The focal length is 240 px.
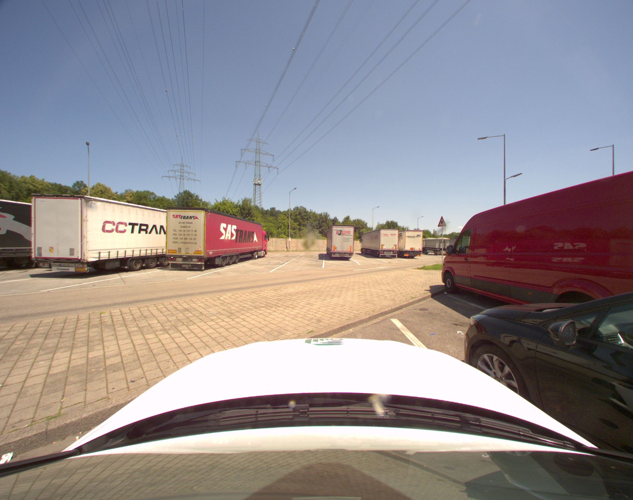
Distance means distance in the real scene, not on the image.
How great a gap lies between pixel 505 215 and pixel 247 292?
23.2 ft

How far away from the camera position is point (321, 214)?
60.8m

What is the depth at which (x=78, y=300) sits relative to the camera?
7.00m

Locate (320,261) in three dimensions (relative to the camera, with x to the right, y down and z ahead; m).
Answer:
(-0.07, 1.36, 24.69)

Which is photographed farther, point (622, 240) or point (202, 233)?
point (202, 233)

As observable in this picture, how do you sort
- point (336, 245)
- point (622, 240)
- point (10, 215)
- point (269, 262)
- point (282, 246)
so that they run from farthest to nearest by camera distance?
point (282, 246)
point (336, 245)
point (269, 262)
point (10, 215)
point (622, 240)

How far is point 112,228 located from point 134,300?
28.9 feet

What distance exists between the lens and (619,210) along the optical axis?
3.18 metres

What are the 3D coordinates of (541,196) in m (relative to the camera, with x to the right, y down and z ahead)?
(4.17, -0.97, 4.47)

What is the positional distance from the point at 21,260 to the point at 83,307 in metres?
14.6

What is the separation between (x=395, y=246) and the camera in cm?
3189

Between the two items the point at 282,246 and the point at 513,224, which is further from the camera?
the point at 282,246

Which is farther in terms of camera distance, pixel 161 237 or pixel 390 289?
pixel 161 237

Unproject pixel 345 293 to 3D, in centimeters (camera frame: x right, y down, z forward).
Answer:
(77, 137, 741)

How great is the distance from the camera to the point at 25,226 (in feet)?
46.8

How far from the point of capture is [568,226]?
3.86m

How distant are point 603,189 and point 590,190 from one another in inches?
7.4

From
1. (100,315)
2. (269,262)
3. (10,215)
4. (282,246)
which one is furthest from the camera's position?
(282,246)

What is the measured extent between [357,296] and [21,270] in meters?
20.5

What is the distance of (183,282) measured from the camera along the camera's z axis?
36.7ft

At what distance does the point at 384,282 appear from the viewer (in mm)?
9481

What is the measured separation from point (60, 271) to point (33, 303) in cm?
684

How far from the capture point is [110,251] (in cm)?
1282
